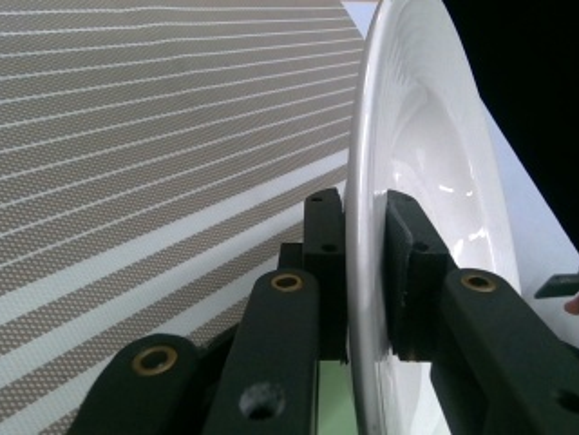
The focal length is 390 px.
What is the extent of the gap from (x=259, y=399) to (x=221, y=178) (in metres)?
0.212

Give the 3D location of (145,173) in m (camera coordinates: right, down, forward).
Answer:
(-0.080, -0.025, 0.227)

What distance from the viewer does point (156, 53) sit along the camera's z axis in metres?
0.261

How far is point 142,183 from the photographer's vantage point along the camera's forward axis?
0.735 feet

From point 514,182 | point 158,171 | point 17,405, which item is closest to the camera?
point 17,405

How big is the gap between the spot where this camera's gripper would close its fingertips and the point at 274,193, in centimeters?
16.4

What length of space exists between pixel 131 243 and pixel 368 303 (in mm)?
166

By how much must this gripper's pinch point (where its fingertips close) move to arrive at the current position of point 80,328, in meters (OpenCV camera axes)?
(-0.113, 0.049, 0.075)

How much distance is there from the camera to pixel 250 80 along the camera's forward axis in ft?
0.982

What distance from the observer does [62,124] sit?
0.209m

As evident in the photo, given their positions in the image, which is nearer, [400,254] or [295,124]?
[400,254]

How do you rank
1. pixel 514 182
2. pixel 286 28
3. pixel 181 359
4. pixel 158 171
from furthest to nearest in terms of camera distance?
pixel 514 182, pixel 286 28, pixel 158 171, pixel 181 359

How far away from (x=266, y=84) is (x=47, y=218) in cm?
18.2

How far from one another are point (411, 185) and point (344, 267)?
118 mm

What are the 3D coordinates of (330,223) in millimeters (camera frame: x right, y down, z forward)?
(10, 2, 93)

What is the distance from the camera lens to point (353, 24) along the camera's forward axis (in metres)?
0.406

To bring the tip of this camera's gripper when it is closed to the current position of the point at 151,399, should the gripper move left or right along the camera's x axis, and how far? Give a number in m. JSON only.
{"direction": "left", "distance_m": 0.036}

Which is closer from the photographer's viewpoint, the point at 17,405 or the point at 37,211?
the point at 17,405

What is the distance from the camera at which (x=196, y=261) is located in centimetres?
22.5

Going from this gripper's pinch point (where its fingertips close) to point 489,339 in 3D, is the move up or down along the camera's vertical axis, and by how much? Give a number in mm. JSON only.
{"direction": "down", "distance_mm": 16}

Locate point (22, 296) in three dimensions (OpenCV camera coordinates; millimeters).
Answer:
(-116, 34, 179)

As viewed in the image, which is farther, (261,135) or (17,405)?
(261,135)

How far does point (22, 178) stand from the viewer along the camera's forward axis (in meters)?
0.191

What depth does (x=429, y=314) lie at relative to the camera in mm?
79

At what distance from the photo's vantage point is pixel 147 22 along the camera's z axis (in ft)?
0.882

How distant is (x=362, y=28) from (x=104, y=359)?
1.268ft

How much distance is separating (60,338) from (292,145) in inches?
7.46
